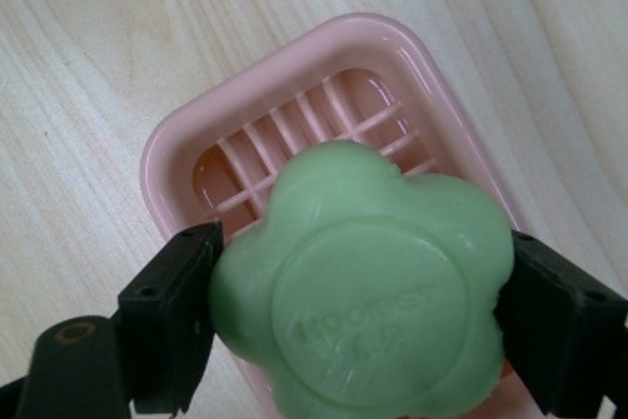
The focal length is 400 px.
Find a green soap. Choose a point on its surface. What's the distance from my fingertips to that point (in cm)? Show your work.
Where the fingertips would meet: at (341, 241), depth ≈ 11.2 cm
Green soap: at (357, 283), depth ≈ 7.0 cm
Ahead = object depth − fingertip depth = 7.0 − 11.2 = -4.2 cm
Right of the fingertips ≈ -0.1 cm
Down from the fingertips ≈ 0.5 cm
Total distance = √(ahead² + right² + down²) = √((-4.2)² + (-0.1)² + 0.5²) = 4.2 cm
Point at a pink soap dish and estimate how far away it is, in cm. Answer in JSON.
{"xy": [350, 84], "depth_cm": 11.2}
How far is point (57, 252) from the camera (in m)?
0.14
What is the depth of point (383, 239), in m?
0.07
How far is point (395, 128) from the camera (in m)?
0.11
